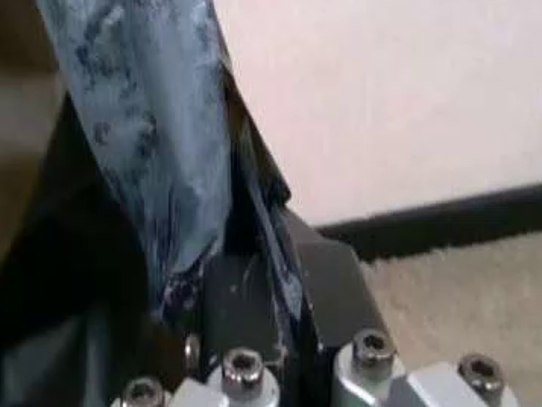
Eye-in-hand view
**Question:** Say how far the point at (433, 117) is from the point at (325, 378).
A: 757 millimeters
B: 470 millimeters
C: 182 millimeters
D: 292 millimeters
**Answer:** B

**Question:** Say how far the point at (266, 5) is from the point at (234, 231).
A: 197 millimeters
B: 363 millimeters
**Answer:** B

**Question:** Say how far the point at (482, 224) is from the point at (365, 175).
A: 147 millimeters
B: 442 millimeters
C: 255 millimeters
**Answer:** A

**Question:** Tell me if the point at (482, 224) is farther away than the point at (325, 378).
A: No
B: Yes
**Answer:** B

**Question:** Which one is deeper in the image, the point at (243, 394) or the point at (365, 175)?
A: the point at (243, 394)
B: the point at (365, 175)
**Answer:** B

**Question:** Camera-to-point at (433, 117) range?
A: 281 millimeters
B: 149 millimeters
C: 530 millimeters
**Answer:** C

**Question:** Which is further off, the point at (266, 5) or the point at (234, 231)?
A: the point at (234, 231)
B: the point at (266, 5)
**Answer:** B

